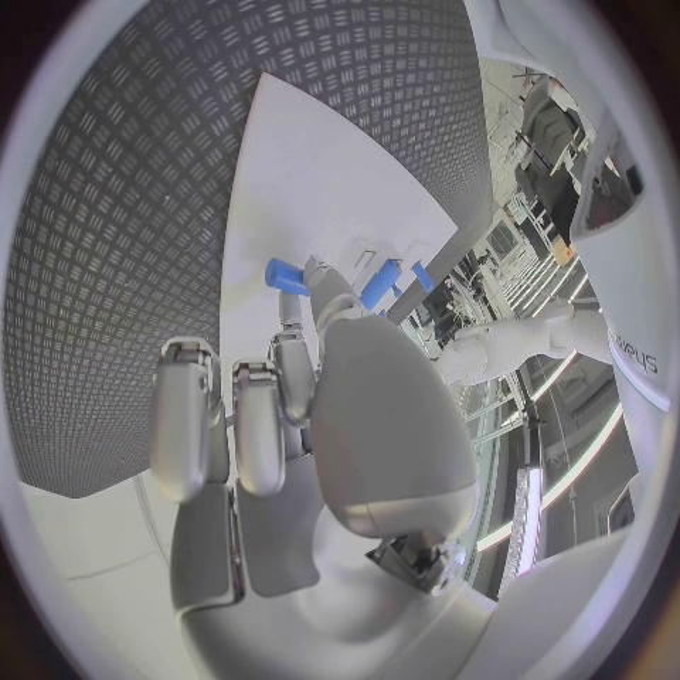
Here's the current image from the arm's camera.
I'd like the distance from the camera to point (227, 180).
Roughly 7.4 centimeters
I'd like the distance from the camera to point (255, 288).
Roughly 14.1 centimeters
I'd like the distance from the camera to point (374, 196).
Roughly 13.6 centimeters
I'd like the distance from the camera to point (359, 146).
Roughly 9.6 centimeters
